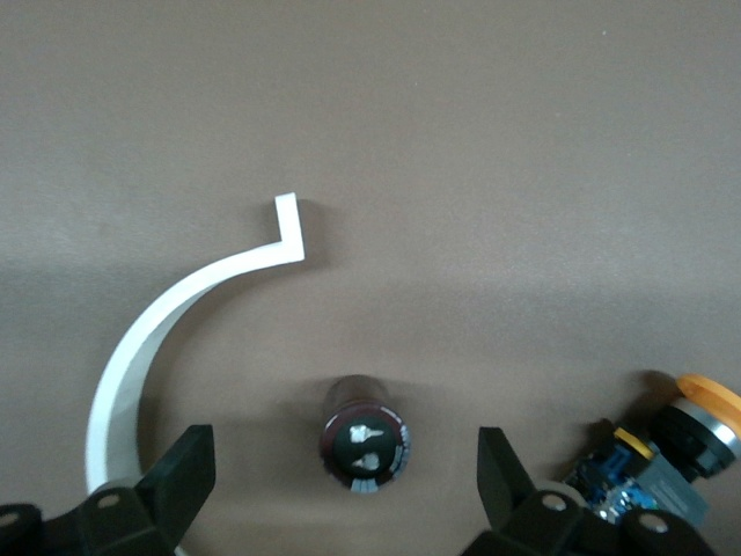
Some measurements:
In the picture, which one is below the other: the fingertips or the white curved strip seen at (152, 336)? the fingertips
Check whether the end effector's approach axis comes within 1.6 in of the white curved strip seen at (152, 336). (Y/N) N
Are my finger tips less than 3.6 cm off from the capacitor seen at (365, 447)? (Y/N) Y
